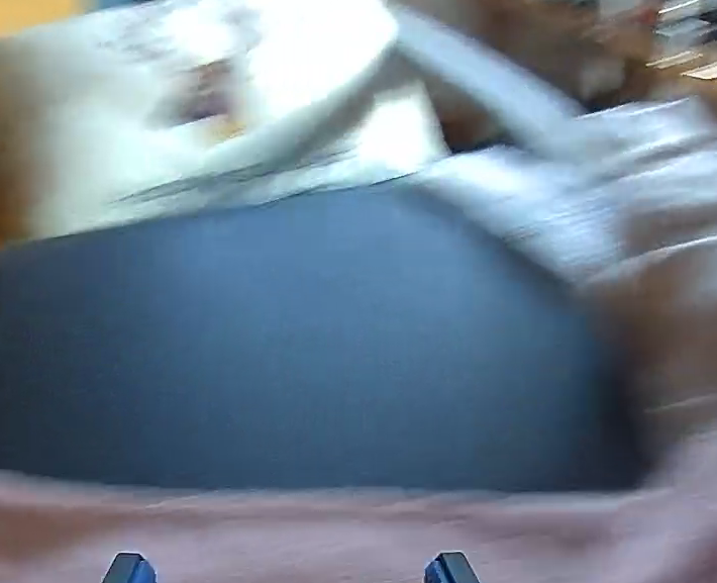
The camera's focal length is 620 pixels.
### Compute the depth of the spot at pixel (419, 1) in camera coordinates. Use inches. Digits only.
46.0

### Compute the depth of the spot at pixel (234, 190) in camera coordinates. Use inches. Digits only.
27.7

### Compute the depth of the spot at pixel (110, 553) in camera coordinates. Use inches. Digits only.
7.0

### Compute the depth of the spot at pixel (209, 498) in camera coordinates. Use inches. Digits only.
7.9

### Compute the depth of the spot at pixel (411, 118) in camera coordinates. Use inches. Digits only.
31.4

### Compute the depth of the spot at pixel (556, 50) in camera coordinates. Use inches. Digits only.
43.4

